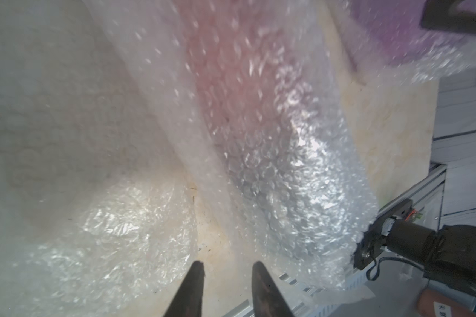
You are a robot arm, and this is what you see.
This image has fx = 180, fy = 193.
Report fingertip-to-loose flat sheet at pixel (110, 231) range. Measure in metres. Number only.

0.103

